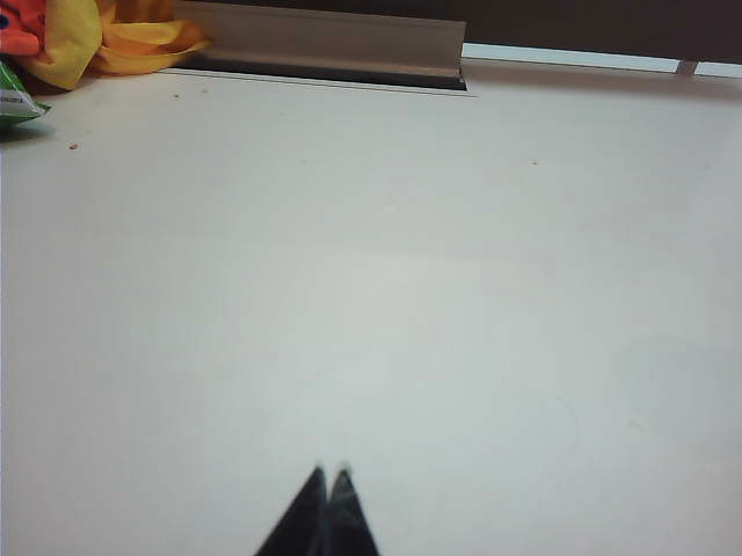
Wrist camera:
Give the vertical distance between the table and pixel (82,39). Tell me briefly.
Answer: Its height is 2 inches.
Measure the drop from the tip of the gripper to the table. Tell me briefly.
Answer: The drop is 5 inches.
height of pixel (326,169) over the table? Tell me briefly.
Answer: It's 0 inches up.
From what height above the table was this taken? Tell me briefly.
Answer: It's 8 inches up.
